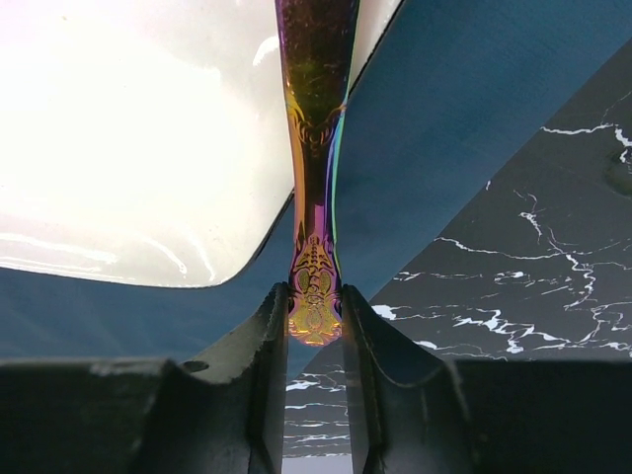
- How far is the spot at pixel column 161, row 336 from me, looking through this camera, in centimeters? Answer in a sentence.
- From where the picture was taken, the spot at pixel column 161, row 336 is about 22.5 cm away.
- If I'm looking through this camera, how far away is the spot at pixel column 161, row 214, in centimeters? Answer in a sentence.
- The spot at pixel column 161, row 214 is at a depth of 11.9 cm.
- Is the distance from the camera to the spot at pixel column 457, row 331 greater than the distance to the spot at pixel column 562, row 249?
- yes
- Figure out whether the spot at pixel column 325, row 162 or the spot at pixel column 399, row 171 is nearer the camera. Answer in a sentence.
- Out of the spot at pixel column 399, row 171 and the spot at pixel column 325, row 162, closest to the camera is the spot at pixel column 325, row 162.
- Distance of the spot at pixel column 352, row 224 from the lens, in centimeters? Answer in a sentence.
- The picture puts the spot at pixel column 352, row 224 at a depth of 17.3 cm.
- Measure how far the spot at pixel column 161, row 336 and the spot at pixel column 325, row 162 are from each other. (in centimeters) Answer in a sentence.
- The actual distance between the spot at pixel column 161, row 336 and the spot at pixel column 325, row 162 is close to 17.0 cm.
